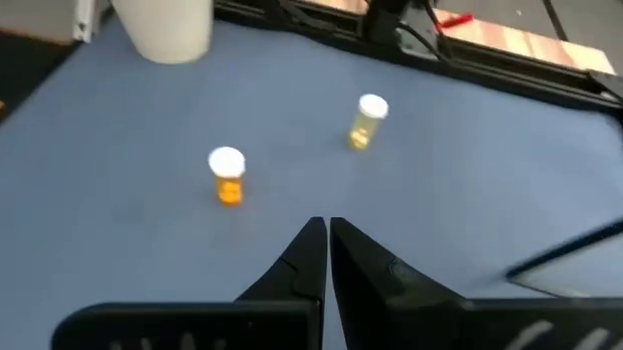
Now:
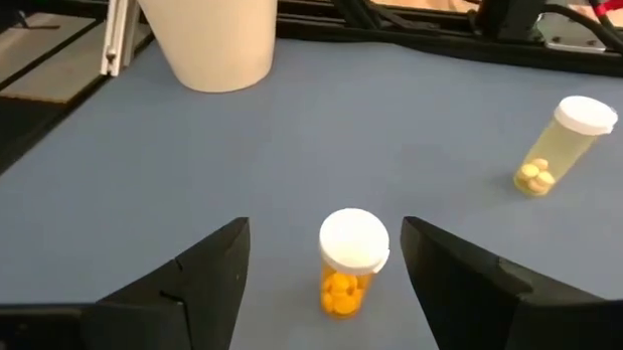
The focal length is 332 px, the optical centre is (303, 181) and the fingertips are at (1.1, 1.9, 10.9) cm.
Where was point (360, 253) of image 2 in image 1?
[230, 169]
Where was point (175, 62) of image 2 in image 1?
[135, 40]
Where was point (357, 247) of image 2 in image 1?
[229, 167]
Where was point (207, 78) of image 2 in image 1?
[160, 53]
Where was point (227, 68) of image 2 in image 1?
[175, 47]
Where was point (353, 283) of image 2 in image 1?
[236, 186]
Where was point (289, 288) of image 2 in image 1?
[202, 191]
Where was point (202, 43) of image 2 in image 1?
[156, 31]
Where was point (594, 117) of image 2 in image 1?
[375, 109]
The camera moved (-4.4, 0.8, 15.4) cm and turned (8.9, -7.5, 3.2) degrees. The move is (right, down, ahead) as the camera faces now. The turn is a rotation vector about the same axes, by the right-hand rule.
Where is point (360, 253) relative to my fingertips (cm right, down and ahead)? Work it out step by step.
Match in image 1: (230, 169)
Lens distortion: small
Without the rotation = (230, 169) rotated by (-8.9, 7.5, -3.2) degrees = (275, 223)
Disparity in x = 275 - 360 = -85 px
Pixels from centre = 275 - 303 = -28 px
Depth = (focal length · move right - pixels from centre · move ahead) / disparity = (332 · (-4.4) - (-28) · 15.4) / (-85) = (-1460.8 - (-431.2)) / (-85) = -1029.6 / (-85) = 12.1 cm
Right of the camera = (x - centre x) · depth / focal length = (360 - 303) · 12.1 / 332 = 2.1 cm
Down from the camera = (y - centre y) · depth / focal length = (253 - 181) · 12.1 / 332 = 2.6 cm
Offset = (right, down, depth) - fingertips = (2.1, 2.6, 12.1) - (1.1, 1.9, 10.9) = (1.0, 0.7, 1.2) cm
Between the fingers? maybe
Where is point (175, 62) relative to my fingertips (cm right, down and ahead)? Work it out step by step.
Match in image 1: (135, 40)
Lens distortion: small
Without the rotation = (135, 40) rotated by (-8.9, 7.5, -3.2) degrees = (188, 111)
Disparity in y = 111 - 62 = 49 px
Pixels from centre = 111 - 181 = -70 px
Depth = (focal length · move down - pixels from centre · move ahead) / disparity = (332 · 0.8 - (-70) · 15.4) / 49 = (265.6 - (-1078)) / 49 = 1343.6 / 49 = 27.4 cm
Right of the camera ≈ -10.7 cm
Down from the camera ≈ -9.9 cm
Offset = (right, down, depth) - fingertips = (-10.7, -9.9, 27.4) - (1.1, 1.9, 10.9) = (-11.8, -11.8, 16.5) cm
Between the fingers? no
